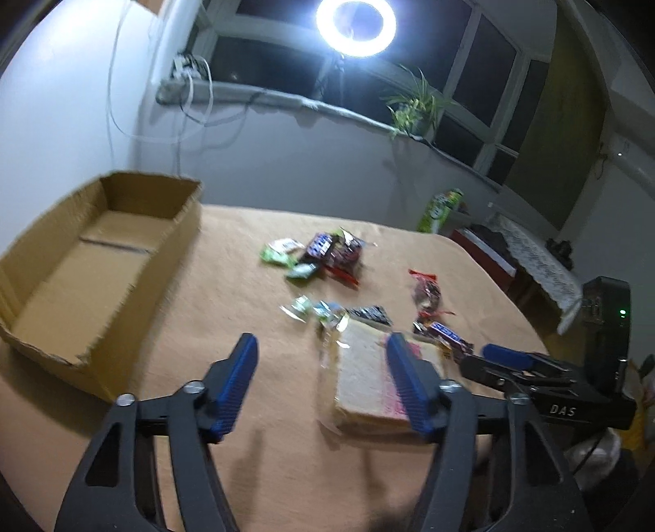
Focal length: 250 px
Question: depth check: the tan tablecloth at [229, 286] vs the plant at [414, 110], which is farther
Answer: the plant

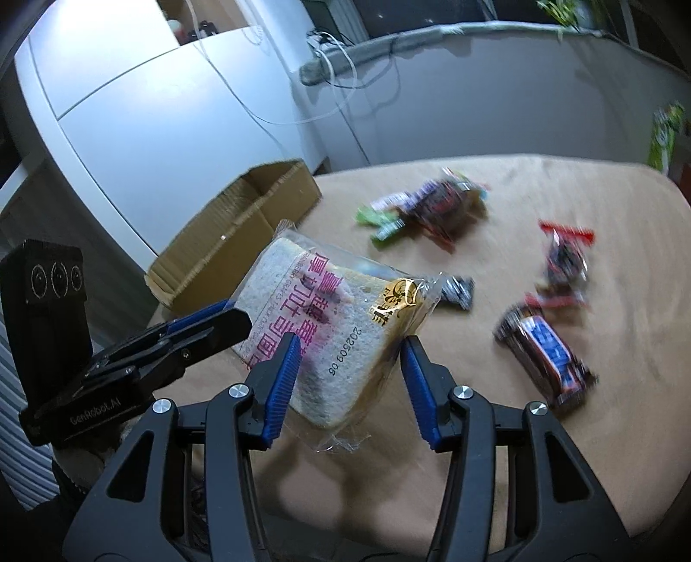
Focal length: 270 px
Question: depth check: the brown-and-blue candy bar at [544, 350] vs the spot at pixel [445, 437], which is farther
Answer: the brown-and-blue candy bar at [544, 350]

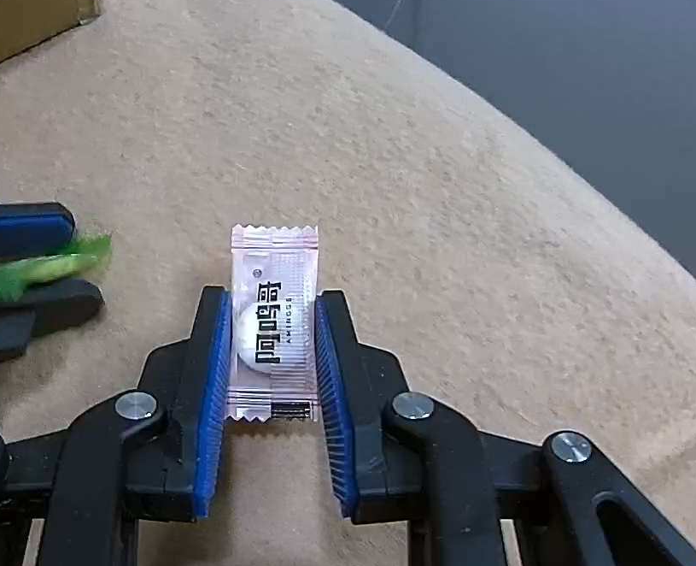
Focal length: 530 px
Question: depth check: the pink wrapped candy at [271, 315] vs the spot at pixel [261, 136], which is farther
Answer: the spot at pixel [261, 136]

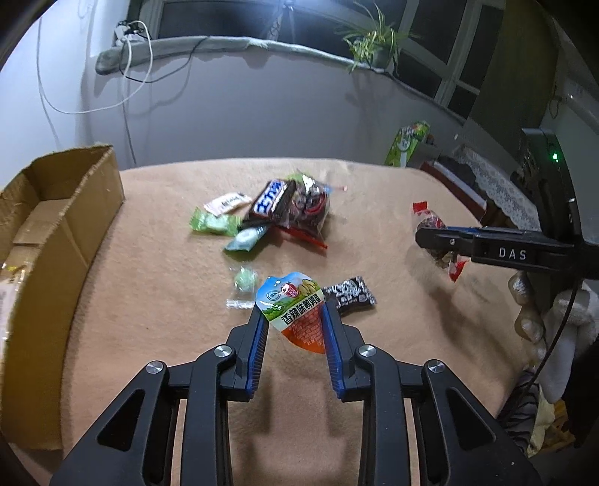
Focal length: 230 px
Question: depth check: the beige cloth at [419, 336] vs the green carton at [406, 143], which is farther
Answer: the green carton

